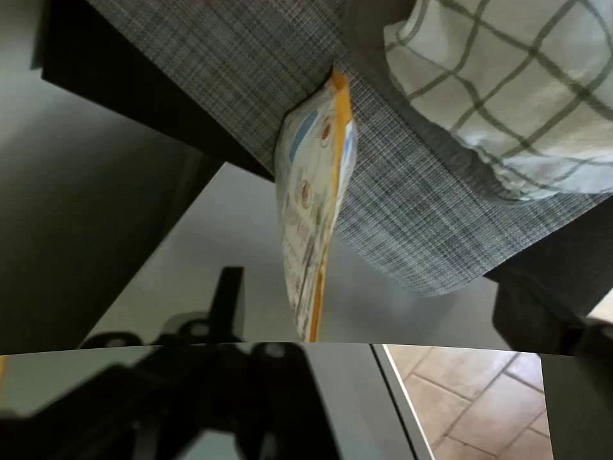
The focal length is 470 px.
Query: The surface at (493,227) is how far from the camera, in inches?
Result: 15.4 inches
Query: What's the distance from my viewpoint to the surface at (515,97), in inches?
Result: 10.5 inches
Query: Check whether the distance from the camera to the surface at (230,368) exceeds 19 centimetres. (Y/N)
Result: N
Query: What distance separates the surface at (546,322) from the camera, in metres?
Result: 0.132 metres
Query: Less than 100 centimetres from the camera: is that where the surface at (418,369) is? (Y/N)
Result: N
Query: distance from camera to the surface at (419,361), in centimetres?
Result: 163.0 centimetres
